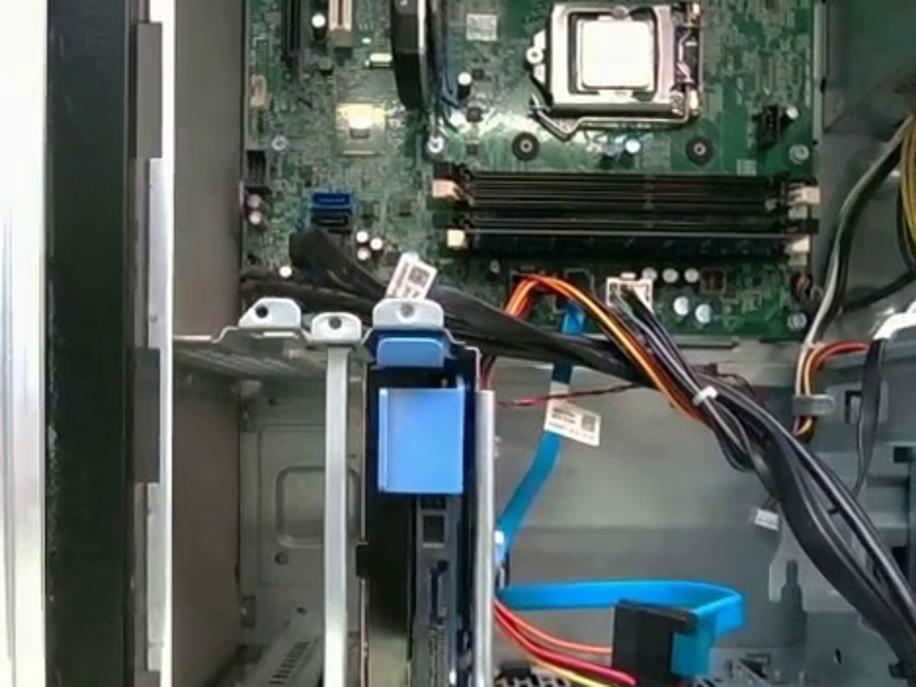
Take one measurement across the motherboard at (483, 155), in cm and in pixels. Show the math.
Real span: about 24.1 cm
Edges: (245, 155), (815, 155)
Apparent span = 815 - 245 = 570 px
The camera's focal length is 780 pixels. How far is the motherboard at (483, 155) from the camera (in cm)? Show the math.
Depth = focal length * real span / apparent span = 780 * 24.1 / 570 = 33.0 cm
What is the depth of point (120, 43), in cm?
17.3
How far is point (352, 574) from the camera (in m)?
0.199
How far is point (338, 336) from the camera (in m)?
0.190
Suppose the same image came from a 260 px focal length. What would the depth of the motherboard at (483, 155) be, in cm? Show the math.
Depth = focal length * real span / apparent span = 260 * 24.1 / 570 = 11.0 cm
